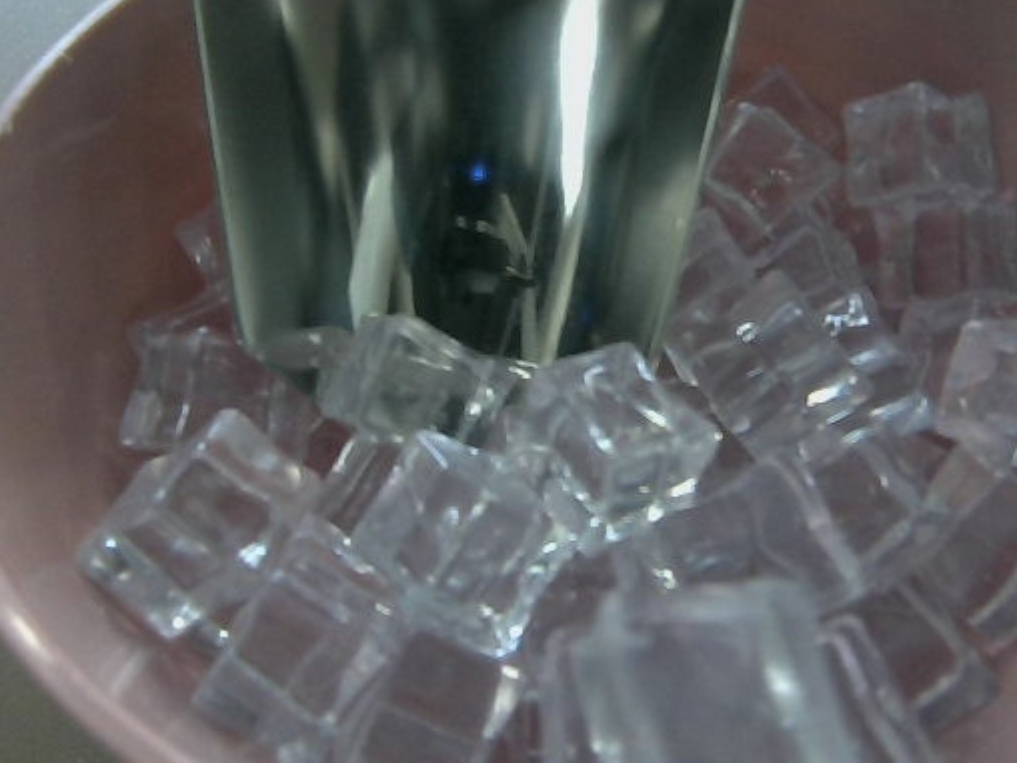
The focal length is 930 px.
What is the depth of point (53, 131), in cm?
17.9
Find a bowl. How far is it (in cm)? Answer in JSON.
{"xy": [71, 197], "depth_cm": 18.4}
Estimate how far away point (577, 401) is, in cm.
15.8
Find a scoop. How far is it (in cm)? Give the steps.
Position in the image: (471, 3)
Endpoints: (205, 82), (721, 82)
Size in pixels = 721 - 205 = 516 px
True size ≈ 9.6 cm
Distance from the camera = focal length × true size / size in pixels = 930 × 9.6 / 516 = 17.3 cm
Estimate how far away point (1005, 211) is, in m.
0.205
